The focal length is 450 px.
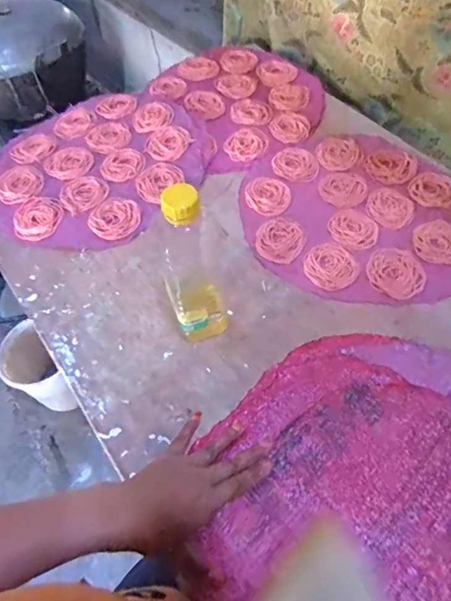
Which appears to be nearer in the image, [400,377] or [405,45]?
[400,377]

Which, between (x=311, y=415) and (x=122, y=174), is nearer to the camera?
(x=311, y=415)

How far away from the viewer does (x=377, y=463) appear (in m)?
0.488

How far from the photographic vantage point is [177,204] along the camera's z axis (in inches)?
15.79

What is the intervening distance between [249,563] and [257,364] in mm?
202

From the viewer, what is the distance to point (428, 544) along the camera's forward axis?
0.450 m

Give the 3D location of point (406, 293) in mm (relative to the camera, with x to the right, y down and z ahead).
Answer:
(240, -10, 594)

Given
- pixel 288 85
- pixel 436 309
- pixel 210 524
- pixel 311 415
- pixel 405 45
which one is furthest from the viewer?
pixel 288 85

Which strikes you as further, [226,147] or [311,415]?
[226,147]

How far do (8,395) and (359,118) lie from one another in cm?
146.6

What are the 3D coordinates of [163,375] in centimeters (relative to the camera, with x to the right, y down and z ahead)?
(-7.5, 9.0, 56.8)

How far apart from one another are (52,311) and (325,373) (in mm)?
369

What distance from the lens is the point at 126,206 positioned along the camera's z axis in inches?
27.73

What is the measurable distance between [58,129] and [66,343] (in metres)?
0.419

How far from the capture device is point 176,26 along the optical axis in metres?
1.337

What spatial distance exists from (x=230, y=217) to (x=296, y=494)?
39.3cm

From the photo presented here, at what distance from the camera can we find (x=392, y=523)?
46.0 centimetres

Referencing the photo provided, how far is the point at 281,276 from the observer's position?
0.630 meters

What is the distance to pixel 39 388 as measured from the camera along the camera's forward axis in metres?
1.387

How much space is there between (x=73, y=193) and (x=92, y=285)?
7.03 inches

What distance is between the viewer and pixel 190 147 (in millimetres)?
755

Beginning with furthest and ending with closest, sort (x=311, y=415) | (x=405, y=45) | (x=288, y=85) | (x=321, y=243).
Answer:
(x=288, y=85) > (x=405, y=45) > (x=321, y=243) > (x=311, y=415)

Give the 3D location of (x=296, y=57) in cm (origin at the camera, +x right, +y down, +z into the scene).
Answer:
(15.0, -52.0, 91.9)
